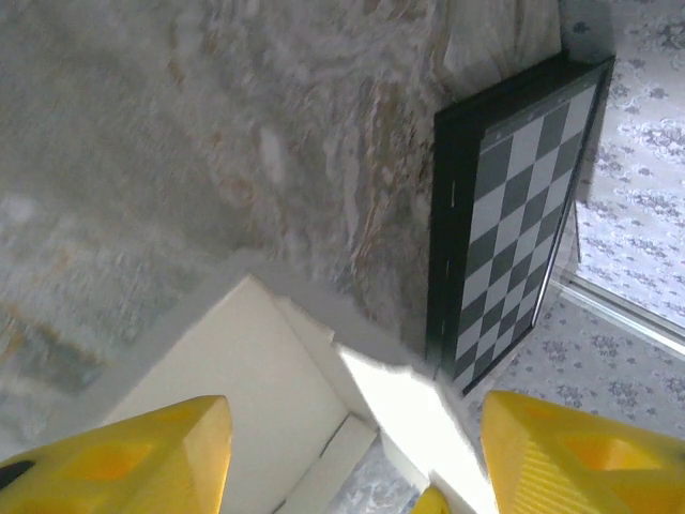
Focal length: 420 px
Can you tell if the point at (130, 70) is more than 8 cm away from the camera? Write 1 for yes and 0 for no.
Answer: 1
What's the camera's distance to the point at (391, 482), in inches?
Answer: 24.3 in
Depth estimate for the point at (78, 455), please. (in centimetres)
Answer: 6.6 cm
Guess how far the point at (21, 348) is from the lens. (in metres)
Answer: 0.185 m
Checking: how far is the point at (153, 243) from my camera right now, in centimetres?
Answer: 20.4 cm
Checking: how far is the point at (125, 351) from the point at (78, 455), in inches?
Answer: 6.8 in
